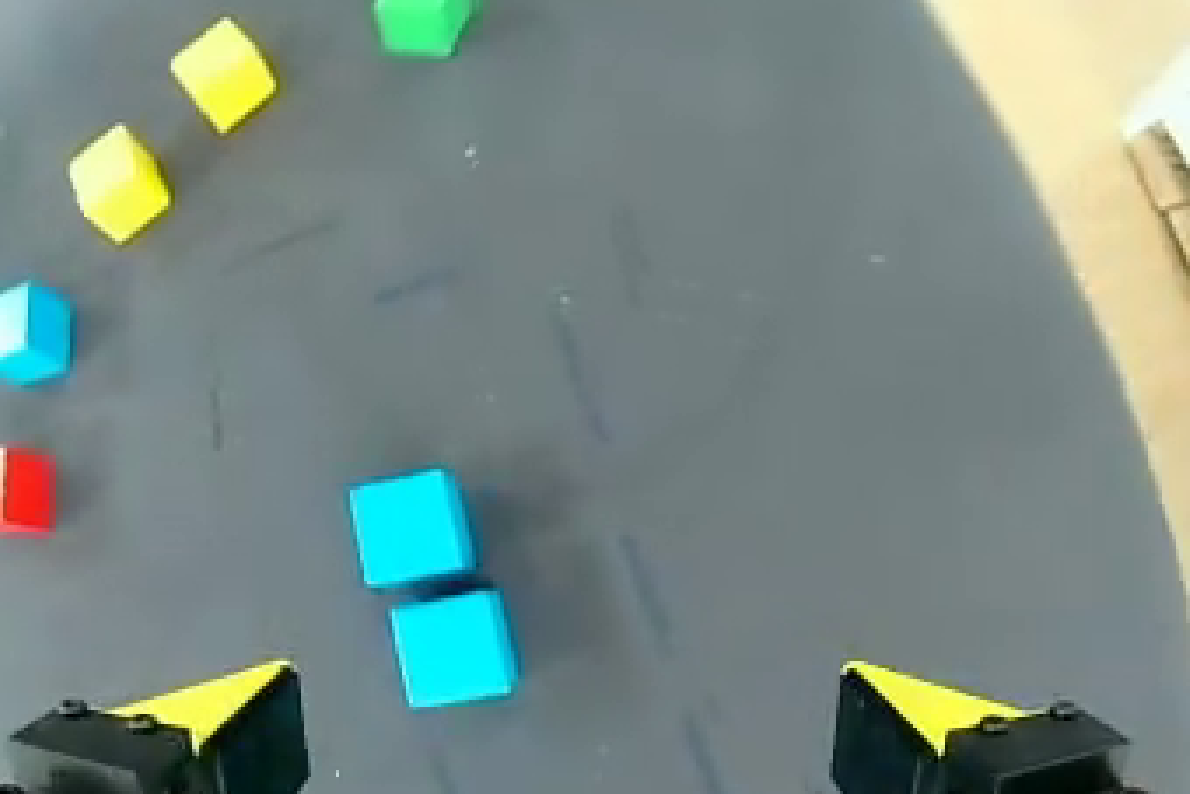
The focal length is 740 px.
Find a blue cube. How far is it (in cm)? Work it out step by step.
Pixel: (414, 536)
Opposite edges: (400, 475), (423, 581)
Apparent size = √((423 - 400)² + (581 - 475)²) = 108 px
True size ≈ 3.2 cm
Depth = focal length · true size / apparent size = 740 · 3.2 / 108 = 21.9 cm
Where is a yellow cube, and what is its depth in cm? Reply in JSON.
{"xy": [218, 71], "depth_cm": 25.3}
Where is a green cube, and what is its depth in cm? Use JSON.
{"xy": [421, 12], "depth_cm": 26.0}
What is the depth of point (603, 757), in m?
0.223
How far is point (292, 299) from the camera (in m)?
0.259
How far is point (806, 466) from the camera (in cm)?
24.5
